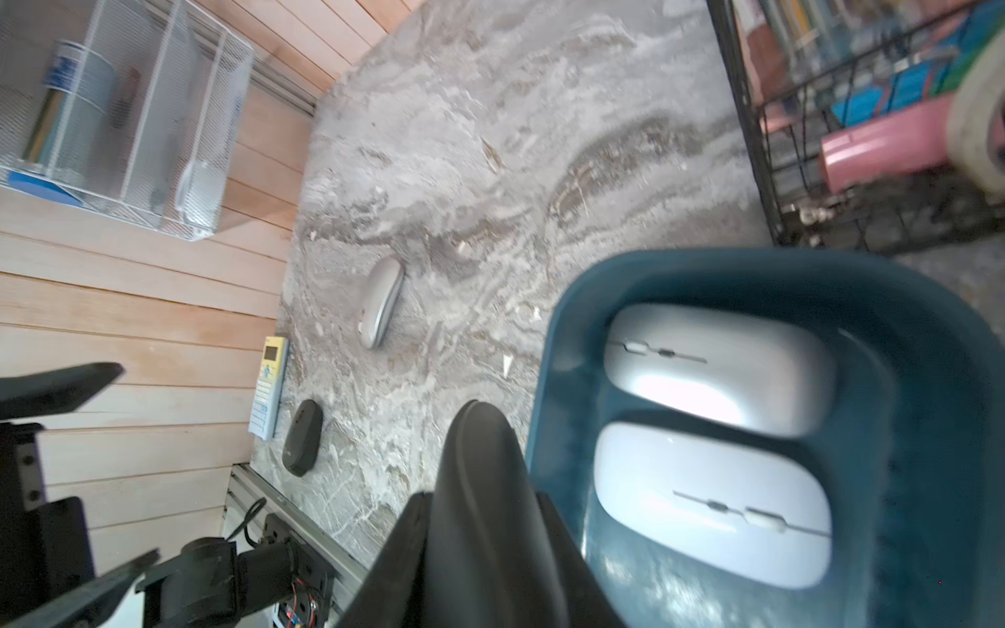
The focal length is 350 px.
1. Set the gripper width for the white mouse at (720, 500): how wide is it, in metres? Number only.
0.06
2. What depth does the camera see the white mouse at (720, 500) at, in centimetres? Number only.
18
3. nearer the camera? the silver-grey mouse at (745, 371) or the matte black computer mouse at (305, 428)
silver-grey mouse
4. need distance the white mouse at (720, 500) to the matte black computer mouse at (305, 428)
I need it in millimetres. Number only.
481
